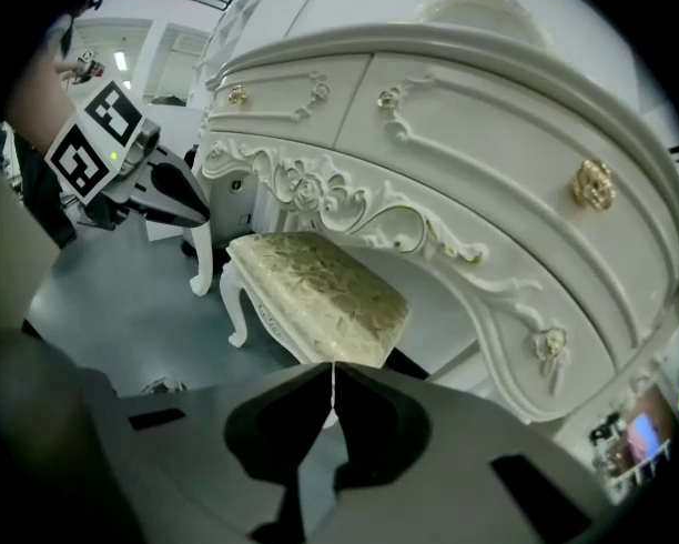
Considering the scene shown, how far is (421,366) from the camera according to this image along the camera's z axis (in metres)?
0.609

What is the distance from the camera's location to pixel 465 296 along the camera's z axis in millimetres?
113

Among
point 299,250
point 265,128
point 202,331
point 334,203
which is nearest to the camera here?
point 334,203

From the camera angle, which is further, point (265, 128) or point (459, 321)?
point (459, 321)

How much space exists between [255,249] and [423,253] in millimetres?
273

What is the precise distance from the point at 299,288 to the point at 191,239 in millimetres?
749

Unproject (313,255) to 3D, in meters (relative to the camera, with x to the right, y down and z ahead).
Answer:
(-0.051, -0.032, 0.326)

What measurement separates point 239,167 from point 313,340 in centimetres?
29.3

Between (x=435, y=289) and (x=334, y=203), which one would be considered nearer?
(x=334, y=203)

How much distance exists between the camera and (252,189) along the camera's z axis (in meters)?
0.705

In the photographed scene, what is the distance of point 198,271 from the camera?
0.672m

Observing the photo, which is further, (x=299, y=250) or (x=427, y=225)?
(x=299, y=250)

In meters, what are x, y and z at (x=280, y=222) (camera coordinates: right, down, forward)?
(-0.269, -0.226, 0.725)

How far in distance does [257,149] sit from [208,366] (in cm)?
60.3

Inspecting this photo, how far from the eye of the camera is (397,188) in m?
0.128

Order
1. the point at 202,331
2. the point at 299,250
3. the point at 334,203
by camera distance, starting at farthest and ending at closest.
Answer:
the point at 202,331 → the point at 299,250 → the point at 334,203

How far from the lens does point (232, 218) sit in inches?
27.45

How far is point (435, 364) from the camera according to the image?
570 mm

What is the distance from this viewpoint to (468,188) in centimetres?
9.7

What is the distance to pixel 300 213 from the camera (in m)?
0.187

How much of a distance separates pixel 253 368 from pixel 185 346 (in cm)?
24.9

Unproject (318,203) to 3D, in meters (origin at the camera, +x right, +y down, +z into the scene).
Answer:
(-0.021, -0.070, 0.165)

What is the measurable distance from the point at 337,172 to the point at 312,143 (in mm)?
58
